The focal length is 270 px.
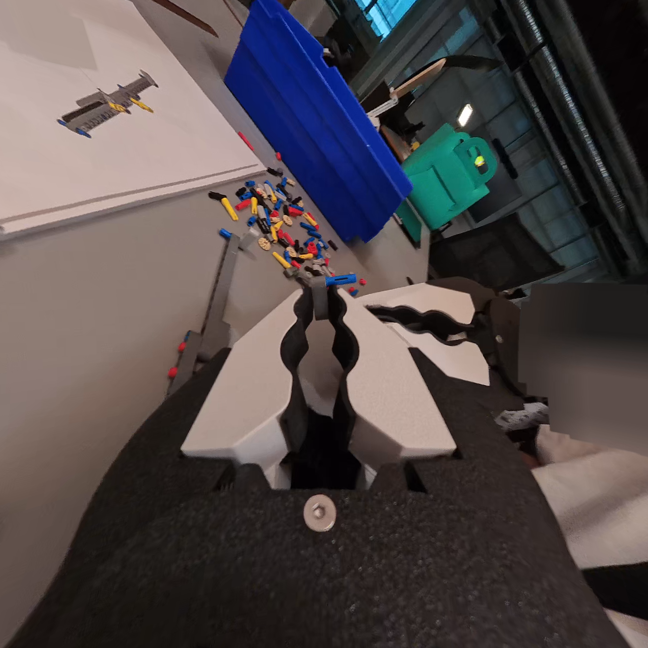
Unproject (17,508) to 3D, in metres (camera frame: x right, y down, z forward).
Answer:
(-0.105, 0.063, 0.093)

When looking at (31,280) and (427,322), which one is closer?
(31,280)

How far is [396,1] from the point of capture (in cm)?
462.7

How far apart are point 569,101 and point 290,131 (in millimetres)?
6176

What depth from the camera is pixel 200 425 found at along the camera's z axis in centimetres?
7.0

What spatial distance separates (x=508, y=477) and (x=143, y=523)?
75mm

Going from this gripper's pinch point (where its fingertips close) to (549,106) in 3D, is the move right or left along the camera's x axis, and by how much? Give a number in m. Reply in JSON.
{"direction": "right", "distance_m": 3.762}

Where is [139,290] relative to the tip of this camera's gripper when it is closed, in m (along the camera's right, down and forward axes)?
(-0.106, -0.005, 0.004)

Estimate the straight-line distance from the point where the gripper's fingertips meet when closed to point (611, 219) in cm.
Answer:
682.9

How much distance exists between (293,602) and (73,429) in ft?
0.400

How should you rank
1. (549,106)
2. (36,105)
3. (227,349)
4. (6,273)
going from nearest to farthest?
(227,349), (6,273), (36,105), (549,106)

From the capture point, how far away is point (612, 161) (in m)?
4.085

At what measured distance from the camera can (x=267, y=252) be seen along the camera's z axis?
0.855 feet

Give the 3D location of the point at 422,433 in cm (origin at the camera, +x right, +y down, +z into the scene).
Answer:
(2.5, 2.7, 6.8)

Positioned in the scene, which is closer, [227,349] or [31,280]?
[227,349]

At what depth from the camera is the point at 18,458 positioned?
98 millimetres

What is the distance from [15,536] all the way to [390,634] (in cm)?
12.7

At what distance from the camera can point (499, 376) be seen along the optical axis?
0.571 ft

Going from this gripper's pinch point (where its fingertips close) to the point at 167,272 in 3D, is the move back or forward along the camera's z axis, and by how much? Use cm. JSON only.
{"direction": "forward", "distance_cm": 2.2}

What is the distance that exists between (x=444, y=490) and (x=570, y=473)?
0.324 m

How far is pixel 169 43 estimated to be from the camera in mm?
303

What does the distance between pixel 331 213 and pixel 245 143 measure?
0.138 meters

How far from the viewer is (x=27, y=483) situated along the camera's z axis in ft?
0.318

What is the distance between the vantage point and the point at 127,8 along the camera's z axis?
265 mm

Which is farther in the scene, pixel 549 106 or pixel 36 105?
pixel 549 106

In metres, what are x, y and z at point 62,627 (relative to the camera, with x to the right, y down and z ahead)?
(-0.037, 0.043, 0.039)

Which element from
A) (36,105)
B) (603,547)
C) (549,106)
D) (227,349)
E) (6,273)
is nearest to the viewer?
(227,349)
